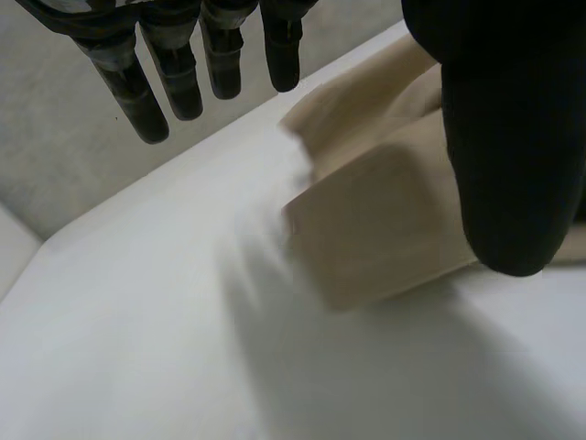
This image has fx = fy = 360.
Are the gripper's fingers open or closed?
The black fingers are open and spread apart.
How far away does the point at (249, 184) sit from the point where this was shot?
0.447 m
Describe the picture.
A black robotic hand with several fingers reaches over a white surface toward a blurry tan, fabric-like item, with a grey floor beyond.
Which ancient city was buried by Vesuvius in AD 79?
Pompeii
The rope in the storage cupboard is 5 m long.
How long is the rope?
The rope is 5 m long.
From where the camera sits, does the point at (168, 252) lie nearer than the white table at (138, 321)? Answer yes or no.
no
Compare the point at (188, 365) with the point at (140, 295): which one is closer to the camera?
the point at (188, 365)
What's the distance from my viewpoint to the point at (36, 77)?
0.539 m
